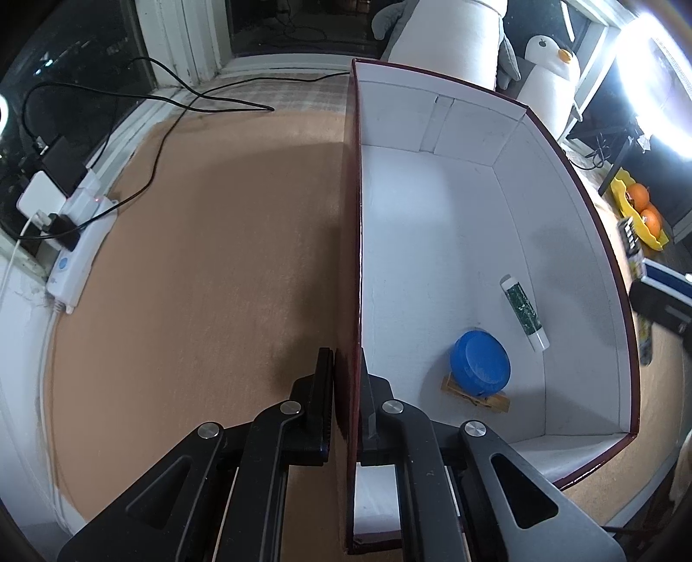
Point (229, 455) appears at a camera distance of 63 mm.
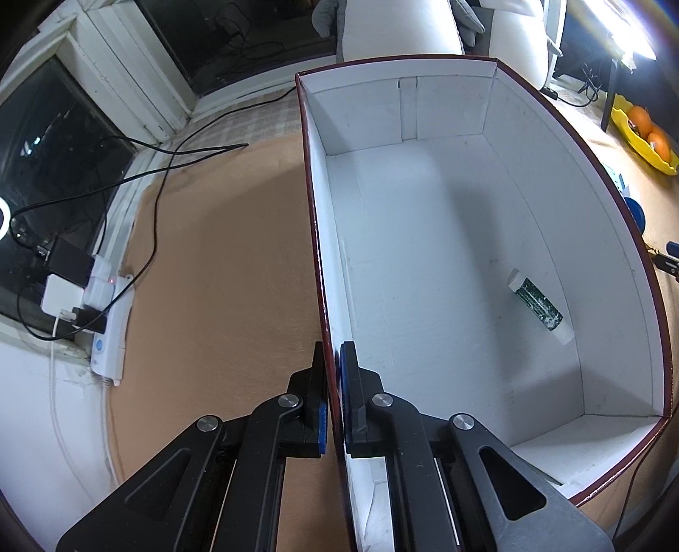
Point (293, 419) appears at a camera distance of 74 mm.
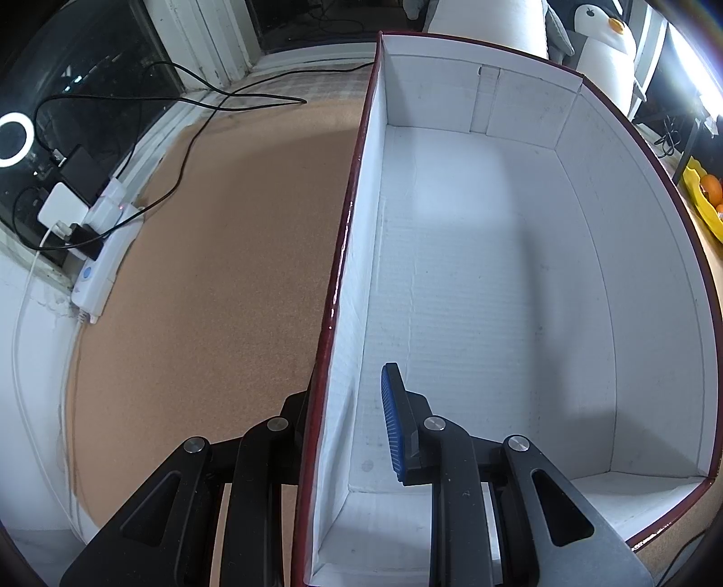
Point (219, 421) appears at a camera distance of 149 mm.
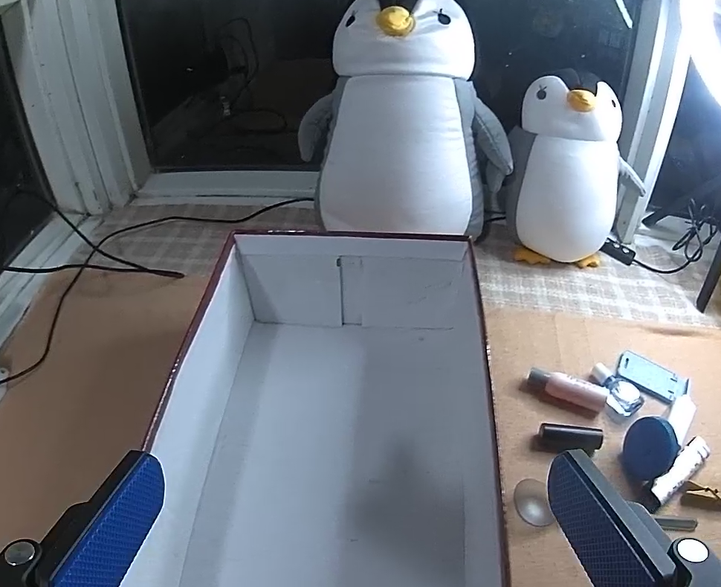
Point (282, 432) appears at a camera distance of 334 mm.
